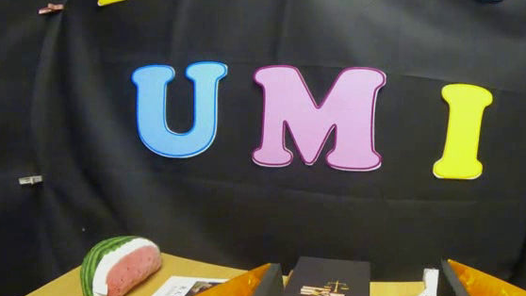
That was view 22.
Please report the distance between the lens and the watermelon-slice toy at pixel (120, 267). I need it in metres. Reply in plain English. Maybe 0.660 m.
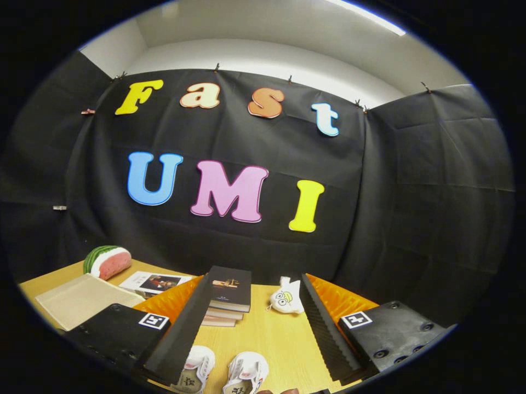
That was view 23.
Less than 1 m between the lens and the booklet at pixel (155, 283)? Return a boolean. True
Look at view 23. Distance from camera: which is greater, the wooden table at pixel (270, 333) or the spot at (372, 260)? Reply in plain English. The more distant is the spot at (372, 260).
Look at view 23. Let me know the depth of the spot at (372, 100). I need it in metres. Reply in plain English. Roughly 1.182 m.
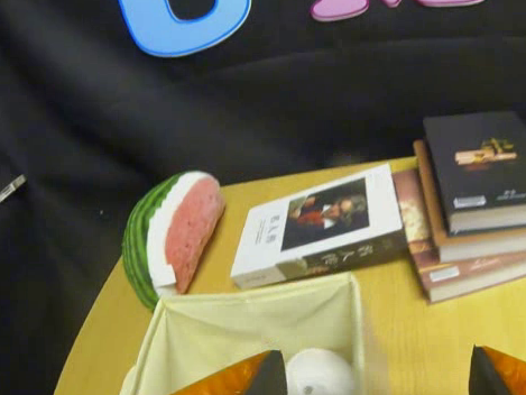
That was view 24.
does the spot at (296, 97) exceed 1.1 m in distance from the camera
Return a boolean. False
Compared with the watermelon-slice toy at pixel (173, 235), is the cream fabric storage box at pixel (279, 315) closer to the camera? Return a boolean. True
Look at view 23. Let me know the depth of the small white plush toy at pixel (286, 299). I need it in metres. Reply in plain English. Roughly 0.530 m.
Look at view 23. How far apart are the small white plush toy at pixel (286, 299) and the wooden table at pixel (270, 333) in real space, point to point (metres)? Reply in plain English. 0.168 m
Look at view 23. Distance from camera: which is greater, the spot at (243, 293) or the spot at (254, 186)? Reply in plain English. The spot at (254, 186) is deeper.
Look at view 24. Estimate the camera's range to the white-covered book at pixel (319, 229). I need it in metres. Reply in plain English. About 0.520 m from the camera.
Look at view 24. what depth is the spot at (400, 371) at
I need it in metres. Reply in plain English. Its depth is about 0.351 m.
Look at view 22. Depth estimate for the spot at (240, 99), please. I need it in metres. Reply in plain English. 0.858 m.
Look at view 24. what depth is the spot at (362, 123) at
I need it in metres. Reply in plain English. Roughly 0.759 m.
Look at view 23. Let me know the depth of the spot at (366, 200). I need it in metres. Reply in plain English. Roughly 1.037 m from the viewpoint.
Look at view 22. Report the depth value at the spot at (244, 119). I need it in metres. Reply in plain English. Looks like 0.862 m.
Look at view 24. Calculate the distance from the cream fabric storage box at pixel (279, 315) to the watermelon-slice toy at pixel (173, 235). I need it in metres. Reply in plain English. Just about 0.316 m.
